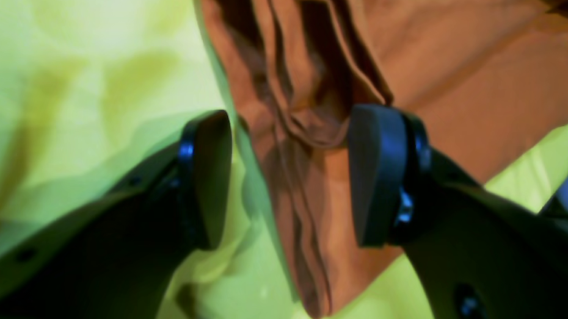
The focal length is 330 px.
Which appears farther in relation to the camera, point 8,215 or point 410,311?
point 410,311

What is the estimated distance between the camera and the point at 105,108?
0.375 feet

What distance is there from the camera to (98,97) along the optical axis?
11.3 cm

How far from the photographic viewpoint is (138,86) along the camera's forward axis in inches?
4.71

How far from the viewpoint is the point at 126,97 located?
0.12 meters

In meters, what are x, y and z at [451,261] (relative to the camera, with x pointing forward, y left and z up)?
(0.075, -0.039, -0.024)

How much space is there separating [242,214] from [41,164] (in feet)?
0.22

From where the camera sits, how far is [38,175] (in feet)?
0.34

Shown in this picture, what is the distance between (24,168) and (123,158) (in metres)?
0.03

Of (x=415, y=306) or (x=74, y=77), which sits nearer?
(x=74, y=77)

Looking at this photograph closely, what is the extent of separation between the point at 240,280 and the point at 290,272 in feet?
0.07

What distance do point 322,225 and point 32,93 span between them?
11.0 cm

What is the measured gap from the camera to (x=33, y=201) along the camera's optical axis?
0.10 meters

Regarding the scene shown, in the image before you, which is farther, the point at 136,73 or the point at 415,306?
the point at 415,306

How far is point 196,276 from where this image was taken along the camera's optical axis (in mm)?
123

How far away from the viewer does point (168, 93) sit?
12.4 centimetres

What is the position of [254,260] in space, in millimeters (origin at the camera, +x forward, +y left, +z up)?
(132, 11, -40)
